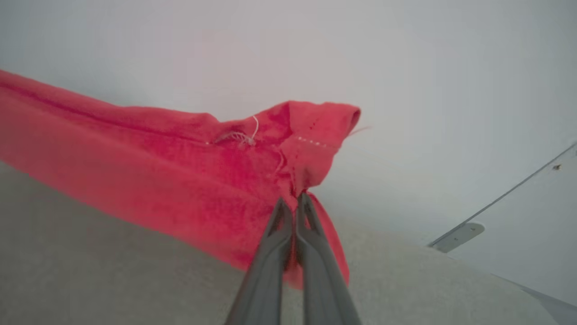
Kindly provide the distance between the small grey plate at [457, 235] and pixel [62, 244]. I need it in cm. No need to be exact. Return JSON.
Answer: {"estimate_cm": 64}
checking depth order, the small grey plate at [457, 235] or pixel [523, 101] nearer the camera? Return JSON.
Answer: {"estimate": "pixel [523, 101]"}
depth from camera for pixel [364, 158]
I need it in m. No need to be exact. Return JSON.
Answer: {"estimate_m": 0.40}
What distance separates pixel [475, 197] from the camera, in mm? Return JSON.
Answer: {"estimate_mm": 395}
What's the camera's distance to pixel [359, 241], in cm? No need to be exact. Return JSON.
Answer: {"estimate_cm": 30}
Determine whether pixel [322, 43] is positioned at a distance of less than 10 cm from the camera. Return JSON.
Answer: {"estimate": false}
